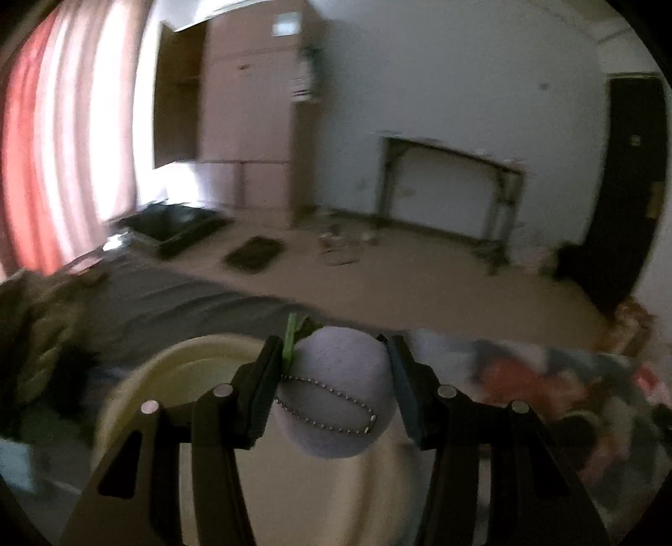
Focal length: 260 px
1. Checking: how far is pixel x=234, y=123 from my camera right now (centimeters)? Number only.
143.5
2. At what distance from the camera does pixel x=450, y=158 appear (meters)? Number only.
1.575
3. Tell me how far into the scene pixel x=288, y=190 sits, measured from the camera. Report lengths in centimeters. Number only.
160.5
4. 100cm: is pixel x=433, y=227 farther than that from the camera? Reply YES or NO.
YES
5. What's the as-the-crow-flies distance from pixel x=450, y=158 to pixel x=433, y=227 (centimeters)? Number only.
56.1
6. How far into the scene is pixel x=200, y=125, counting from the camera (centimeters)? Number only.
148.6
